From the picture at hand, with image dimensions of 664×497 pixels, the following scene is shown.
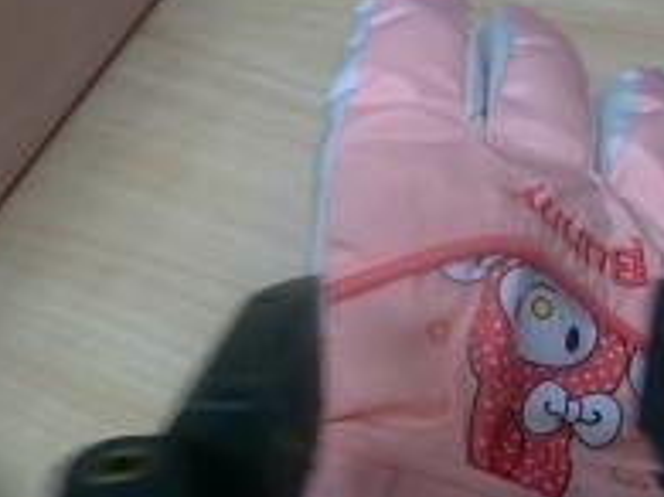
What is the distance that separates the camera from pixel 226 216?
10.47 inches

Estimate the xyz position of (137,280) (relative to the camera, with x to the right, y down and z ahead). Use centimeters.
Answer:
(-6.5, 1.2, 26.1)

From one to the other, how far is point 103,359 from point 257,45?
0.458 feet

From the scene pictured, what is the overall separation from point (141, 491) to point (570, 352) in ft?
0.30

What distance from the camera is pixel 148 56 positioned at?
32.2 centimetres

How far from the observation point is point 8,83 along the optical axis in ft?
0.92

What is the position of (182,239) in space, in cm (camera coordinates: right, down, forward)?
(-5.1, -0.2, 26.5)

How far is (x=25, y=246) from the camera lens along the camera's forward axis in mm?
282

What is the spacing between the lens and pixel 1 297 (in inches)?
10.70

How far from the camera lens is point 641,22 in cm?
26.5

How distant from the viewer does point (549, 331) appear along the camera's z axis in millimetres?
134

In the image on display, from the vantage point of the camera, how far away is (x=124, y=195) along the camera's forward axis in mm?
283

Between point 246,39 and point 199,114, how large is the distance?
0.133 feet

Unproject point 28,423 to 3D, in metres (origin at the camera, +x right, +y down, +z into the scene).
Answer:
(-0.095, 0.056, 0.242)

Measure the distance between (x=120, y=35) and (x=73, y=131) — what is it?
0.05 m

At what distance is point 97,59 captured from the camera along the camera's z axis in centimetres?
31.6

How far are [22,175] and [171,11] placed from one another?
0.310ft
